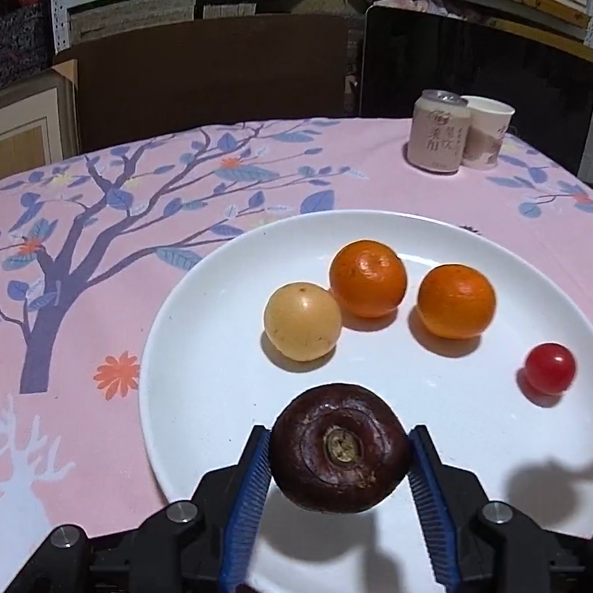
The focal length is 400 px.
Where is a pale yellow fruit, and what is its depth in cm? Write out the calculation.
Position in the image: (302, 313)
Opposite edges: (302, 282), (302, 361)
Size in the image = 361 - 282 = 79 px
Real size ≈ 4.0 cm
Depth = focal length * real size / size in the image = 400 * 4.0 / 79 = 20.3 cm
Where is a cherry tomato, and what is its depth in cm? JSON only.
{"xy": [547, 363], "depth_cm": 19.7}
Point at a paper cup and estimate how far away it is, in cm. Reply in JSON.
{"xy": [490, 117], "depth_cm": 38.9}
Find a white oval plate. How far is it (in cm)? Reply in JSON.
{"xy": [212, 378], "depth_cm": 19.4}
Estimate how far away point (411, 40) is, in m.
0.926
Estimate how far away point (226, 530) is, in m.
0.074
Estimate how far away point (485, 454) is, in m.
0.185
